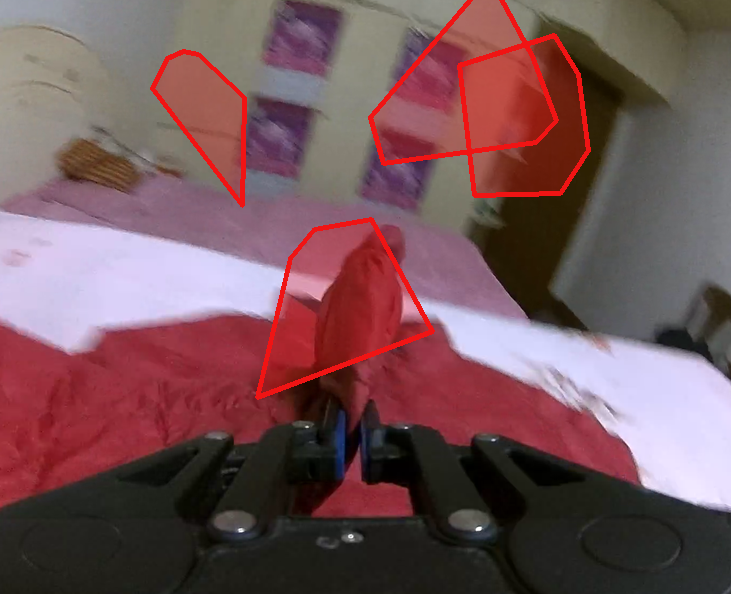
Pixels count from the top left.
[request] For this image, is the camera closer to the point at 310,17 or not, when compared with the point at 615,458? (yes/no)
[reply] no
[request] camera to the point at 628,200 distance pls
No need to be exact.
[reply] It's about 2.5 m away.
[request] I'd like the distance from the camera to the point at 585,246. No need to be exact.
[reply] Depth: 2.9 m.
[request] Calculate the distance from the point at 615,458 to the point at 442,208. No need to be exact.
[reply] Looks like 2.2 m.
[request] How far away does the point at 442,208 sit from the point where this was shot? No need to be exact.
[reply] I'd say 2.4 m.
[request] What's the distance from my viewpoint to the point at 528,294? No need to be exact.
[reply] Roughly 3.1 m from the viewpoint.
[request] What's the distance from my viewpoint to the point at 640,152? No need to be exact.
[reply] Maybe 2.4 m.
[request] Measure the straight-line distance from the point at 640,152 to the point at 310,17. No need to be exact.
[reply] It's about 2.6 m.
